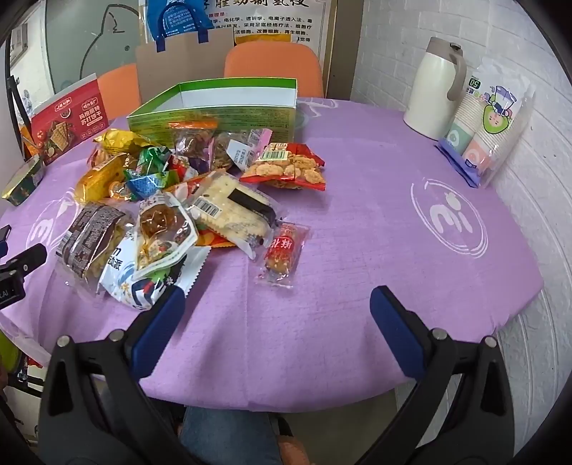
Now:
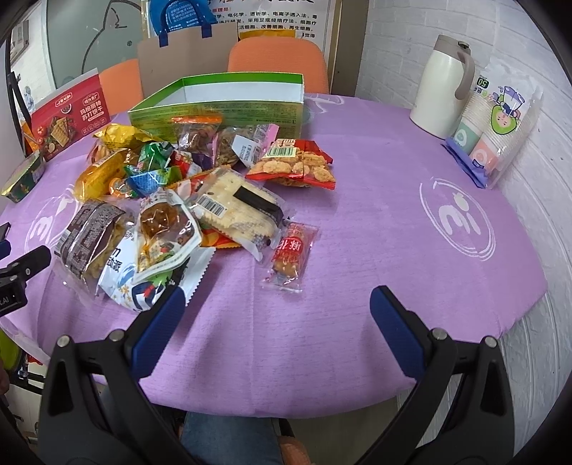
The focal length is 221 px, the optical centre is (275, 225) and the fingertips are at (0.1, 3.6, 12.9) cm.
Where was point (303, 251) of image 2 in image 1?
[294, 249]
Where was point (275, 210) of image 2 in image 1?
[268, 211]
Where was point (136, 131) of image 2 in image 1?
[135, 136]
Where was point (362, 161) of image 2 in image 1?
[355, 164]
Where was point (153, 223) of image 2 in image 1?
[152, 223]
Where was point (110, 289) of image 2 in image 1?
[111, 287]
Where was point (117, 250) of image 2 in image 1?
[117, 249]
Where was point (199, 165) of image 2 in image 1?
[196, 169]
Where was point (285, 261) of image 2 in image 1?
[276, 258]
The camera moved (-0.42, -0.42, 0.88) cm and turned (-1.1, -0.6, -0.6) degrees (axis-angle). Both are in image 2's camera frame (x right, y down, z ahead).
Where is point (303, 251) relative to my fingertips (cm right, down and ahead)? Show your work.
Match in image 1: (294, 249)
Lens distortion: small
Corrected for the turn = (294, 249) rotated by (1.1, 0.6, 0.6) degrees = (296, 245)
Shift in x = 296 - 303 = -7 px, too small to triangulate
Depth: about 17.5 cm
Right of the camera = (x - centre x) * depth / focal length = (303 - 275) * 17.5 / 221 = 2.2 cm
Down from the camera = (y - centre y) * depth / focal length = (251 - 225) * 17.5 / 221 = 2.1 cm
From the fingertips = (right, down, depth) - fingertips = (2.2, 2.1, 17.5) - (0.1, 3.6, 12.9) = (2.1, -1.5, 4.6) cm
Is that point where the fingertips would close? no
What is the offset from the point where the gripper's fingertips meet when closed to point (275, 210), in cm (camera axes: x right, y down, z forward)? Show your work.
Match in image 1: (268, 211)
Lens distortion: small
Corrected for the turn = (268, 211) rotated by (1.1, 0.6, 0.6) degrees = (270, 207)
Shift in x = 270 - 275 = -5 px, too small to triangulate
Depth: about 19.5 cm
Right of the camera = (x - centre x) * depth / focal length = (275 - 275) * 19.5 / 221 = 0.0 cm
Down from the camera = (y - centre y) * depth / focal length = (210 - 225) * 19.5 / 221 = -1.3 cm
From the fingertips = (right, down, depth) - fingertips = (0.0, -1.3, 19.5) - (0.1, 3.6, 12.9) = (-0.1, -4.9, 6.6) cm
Is that point where the fingertips would close? no
